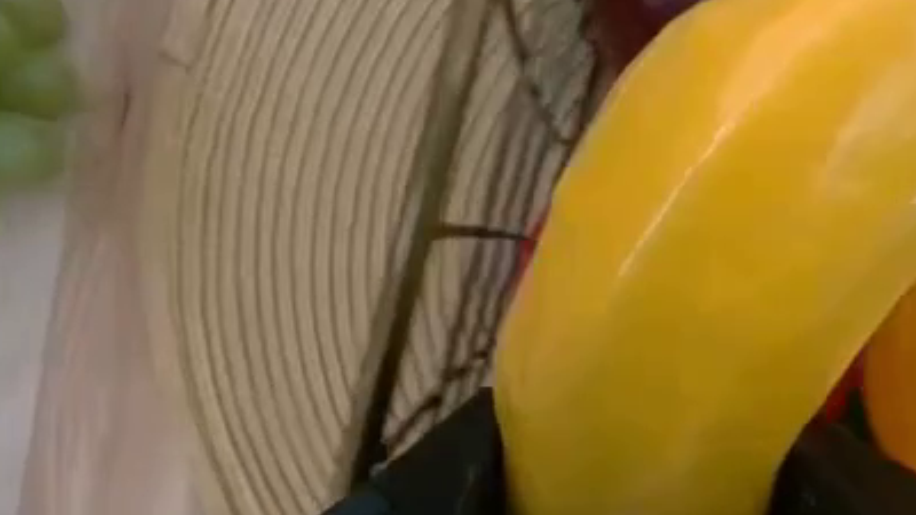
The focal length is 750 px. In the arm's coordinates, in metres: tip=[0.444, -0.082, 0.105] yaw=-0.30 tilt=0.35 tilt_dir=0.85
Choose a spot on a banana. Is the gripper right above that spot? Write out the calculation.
Banana: at (653, 367)
Going straight down, the gripper lands at: (612, 416)
Offset right in the picture ≈ -0.004 m
Offset up in the picture ≈ 0.011 m
Picture right, in the arm's axes = (cos(yaw), sin(yaw)) = (cos(-0.30), sin(-0.30)) = (0.955, -0.296)
Picture up, in the arm's axes = (-sin(yaw), cos(yaw)) = (0.296, 0.955)
Move = offset right × picture right + offset up × picture up = -0.004 × (0.955, -0.296) + 0.011 × (0.296, 0.955) = (-0.001, 0.012) m
Target = tip + move = (0.444, -0.082) + (-0.001, 0.012) = (0.443, -0.070) m
Distance to move = √((-0.001)² + 0.012²) = 0.012 m
Lined up (within 0.02 m)? 0.012 < 0.02, so yes
